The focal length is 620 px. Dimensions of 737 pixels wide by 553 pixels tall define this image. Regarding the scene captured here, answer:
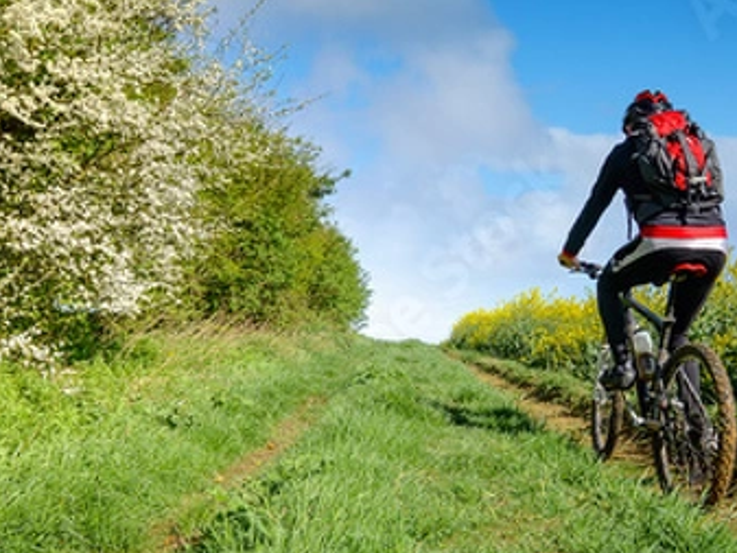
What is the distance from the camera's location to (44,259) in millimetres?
7229

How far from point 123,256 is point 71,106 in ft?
5.39

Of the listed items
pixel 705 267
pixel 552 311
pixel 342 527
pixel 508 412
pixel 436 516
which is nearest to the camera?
pixel 342 527

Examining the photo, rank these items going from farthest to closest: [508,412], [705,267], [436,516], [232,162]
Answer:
[232,162], [508,412], [705,267], [436,516]

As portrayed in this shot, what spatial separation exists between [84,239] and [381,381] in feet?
12.9

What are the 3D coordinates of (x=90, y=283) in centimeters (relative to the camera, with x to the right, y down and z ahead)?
(-313, 10, 766)

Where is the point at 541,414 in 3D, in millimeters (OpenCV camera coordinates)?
(2344, 1864, 8030)

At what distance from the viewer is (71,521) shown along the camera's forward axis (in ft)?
11.6

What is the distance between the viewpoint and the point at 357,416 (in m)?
5.72

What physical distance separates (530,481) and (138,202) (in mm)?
6172

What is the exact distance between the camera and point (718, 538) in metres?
2.68

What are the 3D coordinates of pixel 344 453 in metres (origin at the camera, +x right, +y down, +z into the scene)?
(-0.15, 1.23, 4.27)

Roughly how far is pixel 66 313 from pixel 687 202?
7.05m

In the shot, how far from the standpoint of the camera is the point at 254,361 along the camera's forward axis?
10.3 metres

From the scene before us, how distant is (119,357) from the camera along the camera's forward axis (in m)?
8.48

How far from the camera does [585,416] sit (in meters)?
7.72

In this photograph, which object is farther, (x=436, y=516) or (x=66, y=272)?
(x=66, y=272)

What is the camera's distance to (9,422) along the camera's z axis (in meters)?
5.17

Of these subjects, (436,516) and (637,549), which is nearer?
(637,549)

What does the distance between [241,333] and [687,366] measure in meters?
11.0

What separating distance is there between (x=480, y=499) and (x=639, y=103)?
9.79 ft

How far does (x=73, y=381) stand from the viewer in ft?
22.1

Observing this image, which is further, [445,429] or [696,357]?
[445,429]
